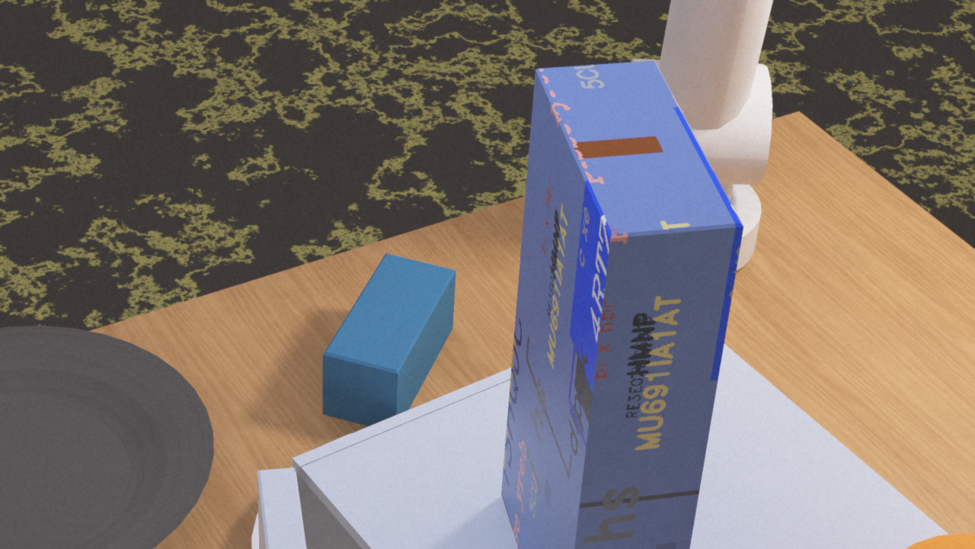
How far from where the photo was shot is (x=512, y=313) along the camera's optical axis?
119.8 centimetres

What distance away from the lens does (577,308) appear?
569 mm

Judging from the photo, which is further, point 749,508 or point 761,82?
point 761,82

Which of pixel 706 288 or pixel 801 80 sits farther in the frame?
pixel 801 80

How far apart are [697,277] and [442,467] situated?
20.1 centimetres

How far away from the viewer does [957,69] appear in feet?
9.524

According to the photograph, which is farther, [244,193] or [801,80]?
[801,80]

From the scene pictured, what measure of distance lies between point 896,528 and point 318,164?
196.4 centimetres

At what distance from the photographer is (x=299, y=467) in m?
0.710

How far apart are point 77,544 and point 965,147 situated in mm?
1963

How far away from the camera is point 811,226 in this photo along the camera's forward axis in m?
1.289

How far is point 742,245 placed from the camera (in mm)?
1228

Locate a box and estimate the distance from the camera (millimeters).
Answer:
(615, 315), 544 millimeters

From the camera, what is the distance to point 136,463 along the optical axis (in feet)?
3.498

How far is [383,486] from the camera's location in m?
0.705

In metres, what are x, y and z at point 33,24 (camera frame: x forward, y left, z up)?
(2.862, 0.672, 0.371)

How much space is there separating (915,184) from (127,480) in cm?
179.4

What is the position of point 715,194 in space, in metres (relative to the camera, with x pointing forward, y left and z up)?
(0.544, -0.064, 0.022)
